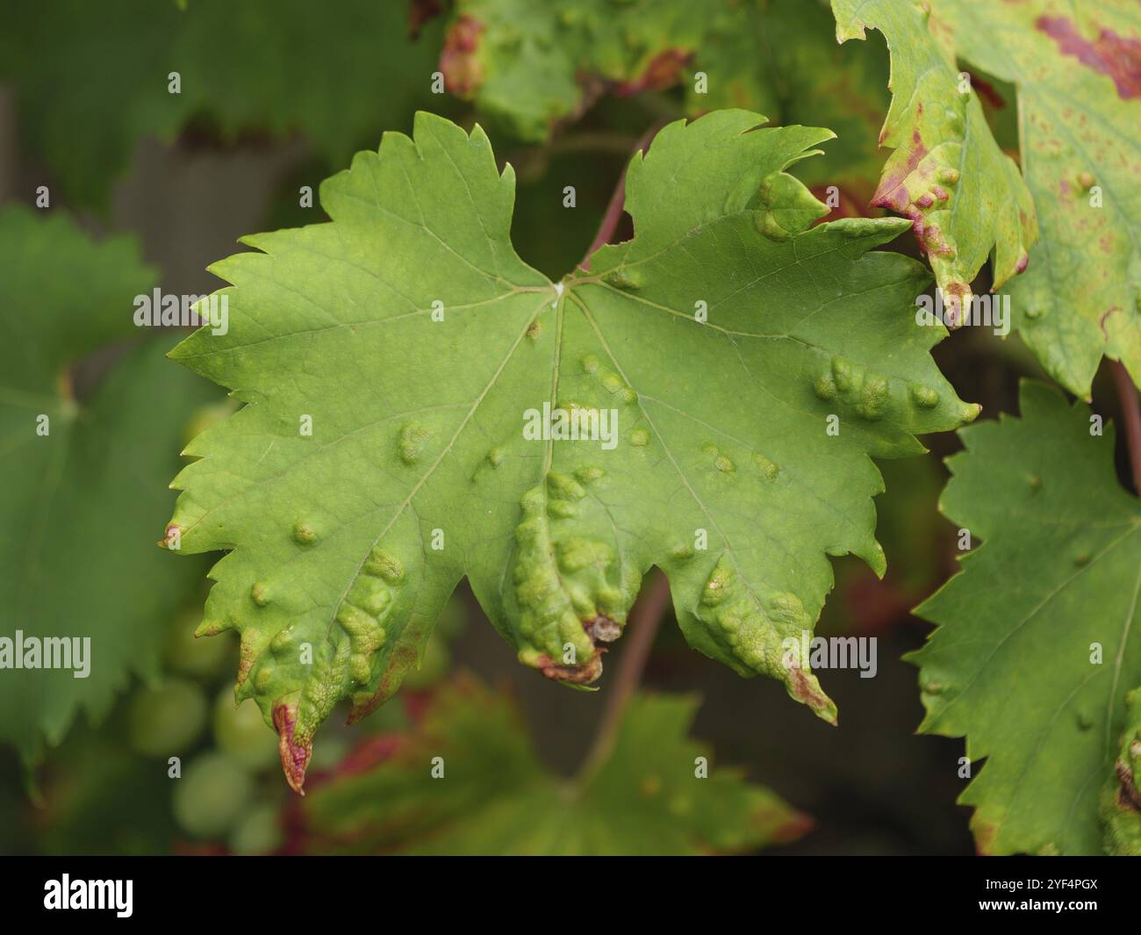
I'd like to know the width of the unripe green grape at (211, 794). Answer in inches.
0.6
What's your best estimate of how long the grape leaf with galls at (582, 345) is? Answer in inches.
4.7
Compare the depth of the grape leaf with galls at (582, 345) and the blurred green leaf at (536, 797). Which is farther?
blurred green leaf
Roughly how long would you say the blurred green leaf at (536, 797) is? Answer in inches.
4.2
Compute the depth of the unripe green grape at (211, 794) in camera coordinates. Answer in inches.
13.6
